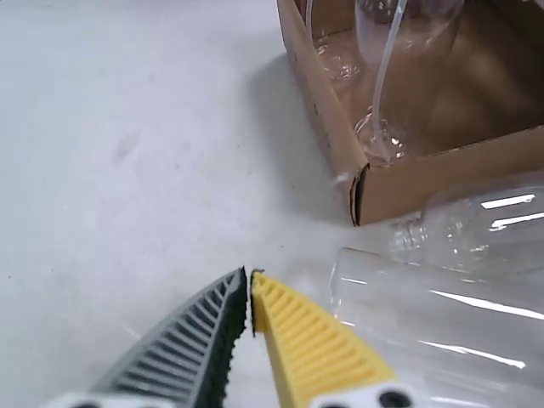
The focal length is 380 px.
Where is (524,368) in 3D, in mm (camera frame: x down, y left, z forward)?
(71, -111, 168)

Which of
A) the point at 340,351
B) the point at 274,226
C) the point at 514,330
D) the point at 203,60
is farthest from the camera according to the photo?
the point at 203,60

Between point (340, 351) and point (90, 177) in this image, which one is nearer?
point (340, 351)

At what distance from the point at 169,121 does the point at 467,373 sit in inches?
10.60

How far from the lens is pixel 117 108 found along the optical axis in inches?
13.30

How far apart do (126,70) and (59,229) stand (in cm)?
17.4

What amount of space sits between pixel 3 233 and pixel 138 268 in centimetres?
12.0

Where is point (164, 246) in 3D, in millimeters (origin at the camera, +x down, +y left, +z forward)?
(26, 70, 248)

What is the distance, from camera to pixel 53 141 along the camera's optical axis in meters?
0.327

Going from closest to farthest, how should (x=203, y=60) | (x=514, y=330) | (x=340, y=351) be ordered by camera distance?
(x=340, y=351), (x=514, y=330), (x=203, y=60)

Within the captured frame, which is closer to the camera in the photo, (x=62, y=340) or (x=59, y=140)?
(x=62, y=340)

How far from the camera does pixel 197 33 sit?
0.382 metres

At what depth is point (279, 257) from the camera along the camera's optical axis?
23.5cm

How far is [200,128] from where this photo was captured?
12.18 inches

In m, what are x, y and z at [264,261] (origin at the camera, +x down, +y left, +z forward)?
(0.034, 0.005, 0.234)

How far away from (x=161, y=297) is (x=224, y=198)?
7.9cm

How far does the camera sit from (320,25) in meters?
0.311

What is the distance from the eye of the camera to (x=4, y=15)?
45.1 cm

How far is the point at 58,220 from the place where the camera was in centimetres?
27.9

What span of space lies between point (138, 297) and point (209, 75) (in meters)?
0.208

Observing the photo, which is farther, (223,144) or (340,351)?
(223,144)

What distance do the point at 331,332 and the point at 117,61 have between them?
0.366 m

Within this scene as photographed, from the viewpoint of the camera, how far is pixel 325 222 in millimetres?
246
